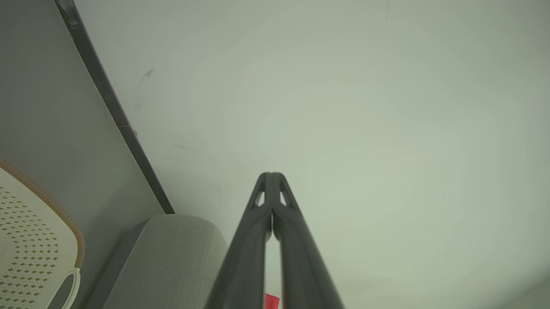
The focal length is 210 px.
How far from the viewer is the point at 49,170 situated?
491mm

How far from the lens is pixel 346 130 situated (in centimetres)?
74.6

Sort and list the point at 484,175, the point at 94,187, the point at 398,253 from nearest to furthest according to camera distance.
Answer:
the point at 94,187 < the point at 484,175 < the point at 398,253

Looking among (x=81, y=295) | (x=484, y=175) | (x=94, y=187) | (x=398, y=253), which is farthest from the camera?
(x=398, y=253)

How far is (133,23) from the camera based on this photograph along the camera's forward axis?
55.5 centimetres

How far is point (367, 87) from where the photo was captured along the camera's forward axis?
2.173ft

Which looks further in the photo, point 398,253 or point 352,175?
point 398,253

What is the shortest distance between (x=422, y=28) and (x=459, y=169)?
23.78 inches

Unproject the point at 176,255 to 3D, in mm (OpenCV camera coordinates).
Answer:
(-273, 297, 575)

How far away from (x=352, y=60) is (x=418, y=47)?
188 mm

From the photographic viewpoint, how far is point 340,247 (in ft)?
3.71

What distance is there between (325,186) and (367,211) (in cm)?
27.0

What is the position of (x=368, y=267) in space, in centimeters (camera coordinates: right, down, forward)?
(55.3, 71.0, 124.9)

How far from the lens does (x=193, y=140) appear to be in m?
0.76

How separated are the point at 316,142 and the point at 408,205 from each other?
56.8 centimetres

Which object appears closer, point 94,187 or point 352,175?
point 94,187

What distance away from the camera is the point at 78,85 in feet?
1.91

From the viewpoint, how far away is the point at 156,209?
36.34 inches

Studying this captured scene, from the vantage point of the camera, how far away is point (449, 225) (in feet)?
3.39

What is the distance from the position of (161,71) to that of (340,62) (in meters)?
0.54

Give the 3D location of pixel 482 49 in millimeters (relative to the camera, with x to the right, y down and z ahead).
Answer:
(614, -296, 593)

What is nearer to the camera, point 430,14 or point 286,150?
point 430,14

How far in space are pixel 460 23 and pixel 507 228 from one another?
1.14 m
